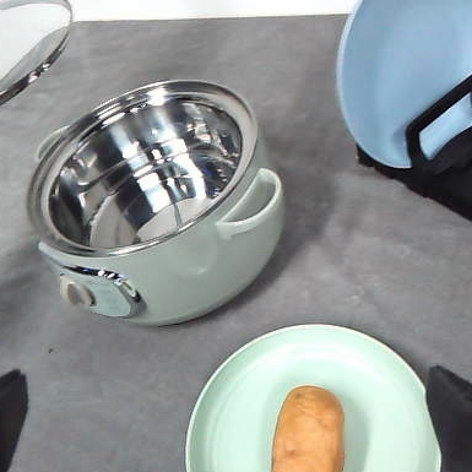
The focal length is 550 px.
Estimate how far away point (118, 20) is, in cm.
104.7
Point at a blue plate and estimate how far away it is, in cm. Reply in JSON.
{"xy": [419, 31], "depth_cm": 56.2}
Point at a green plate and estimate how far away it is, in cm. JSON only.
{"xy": [392, 454], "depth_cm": 43.0}
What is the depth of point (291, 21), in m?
0.869
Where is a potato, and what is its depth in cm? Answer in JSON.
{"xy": [308, 451], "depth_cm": 40.1}
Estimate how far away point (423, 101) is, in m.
0.587
